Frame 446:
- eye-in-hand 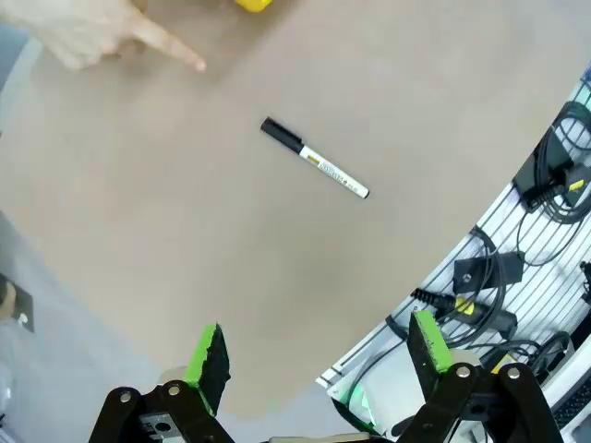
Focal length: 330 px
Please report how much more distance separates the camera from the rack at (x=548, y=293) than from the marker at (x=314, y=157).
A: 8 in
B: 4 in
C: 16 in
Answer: A
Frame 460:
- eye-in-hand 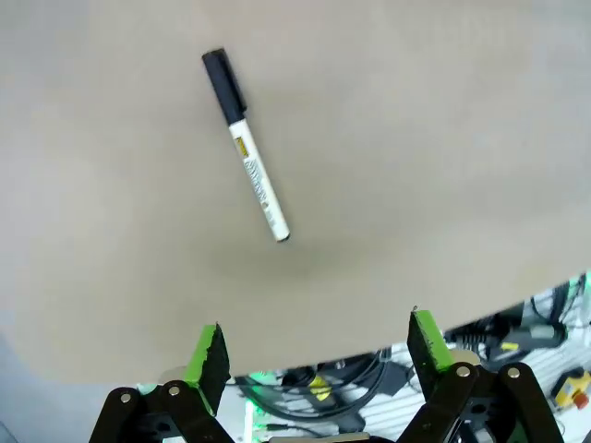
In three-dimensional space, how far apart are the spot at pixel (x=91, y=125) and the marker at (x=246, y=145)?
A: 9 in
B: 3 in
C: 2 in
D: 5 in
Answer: D
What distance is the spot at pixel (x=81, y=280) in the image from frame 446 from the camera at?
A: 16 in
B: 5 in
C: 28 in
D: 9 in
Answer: A
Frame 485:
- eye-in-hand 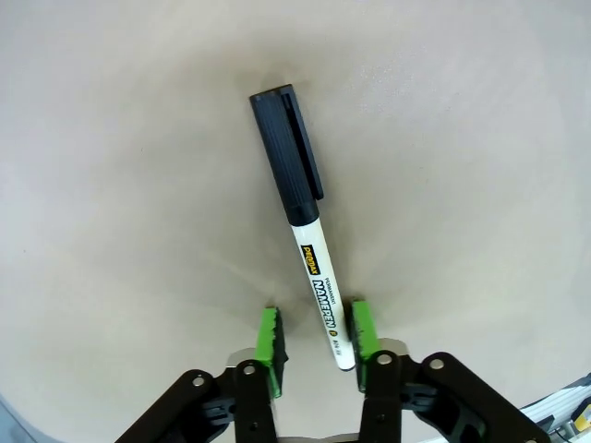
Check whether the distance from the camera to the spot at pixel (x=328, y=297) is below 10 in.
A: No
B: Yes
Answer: B
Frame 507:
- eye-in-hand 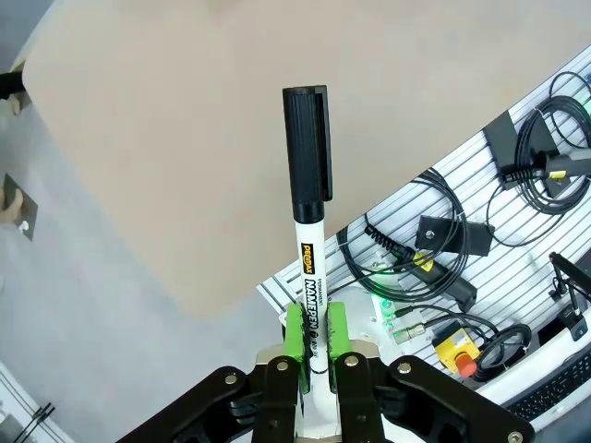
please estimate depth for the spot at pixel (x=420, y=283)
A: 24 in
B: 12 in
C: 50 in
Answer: A
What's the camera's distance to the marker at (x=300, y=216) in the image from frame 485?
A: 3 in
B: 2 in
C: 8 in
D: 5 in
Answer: D
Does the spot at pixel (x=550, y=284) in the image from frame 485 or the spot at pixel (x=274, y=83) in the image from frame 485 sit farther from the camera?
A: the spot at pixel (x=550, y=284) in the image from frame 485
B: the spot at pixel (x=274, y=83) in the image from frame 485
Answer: A
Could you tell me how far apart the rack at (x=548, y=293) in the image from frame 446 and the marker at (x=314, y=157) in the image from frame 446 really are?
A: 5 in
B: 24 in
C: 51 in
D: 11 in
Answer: B
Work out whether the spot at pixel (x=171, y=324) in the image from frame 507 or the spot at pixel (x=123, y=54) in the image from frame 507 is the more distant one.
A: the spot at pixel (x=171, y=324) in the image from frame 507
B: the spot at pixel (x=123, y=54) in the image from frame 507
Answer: A
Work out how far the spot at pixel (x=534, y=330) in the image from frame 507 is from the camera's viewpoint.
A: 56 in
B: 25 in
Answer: B
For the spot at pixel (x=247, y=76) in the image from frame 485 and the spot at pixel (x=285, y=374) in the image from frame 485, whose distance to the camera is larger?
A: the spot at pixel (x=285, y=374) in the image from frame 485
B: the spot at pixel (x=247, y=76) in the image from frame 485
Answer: A
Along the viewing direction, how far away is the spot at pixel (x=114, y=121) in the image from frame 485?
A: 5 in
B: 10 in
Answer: A
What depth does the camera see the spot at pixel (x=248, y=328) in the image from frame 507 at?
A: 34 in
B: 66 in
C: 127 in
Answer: B
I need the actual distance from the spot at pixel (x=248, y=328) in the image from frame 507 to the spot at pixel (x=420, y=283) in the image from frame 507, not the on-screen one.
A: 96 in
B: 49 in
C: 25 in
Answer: B
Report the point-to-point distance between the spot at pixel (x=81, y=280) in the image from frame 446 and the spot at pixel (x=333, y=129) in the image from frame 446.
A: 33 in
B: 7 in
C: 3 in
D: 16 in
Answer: D
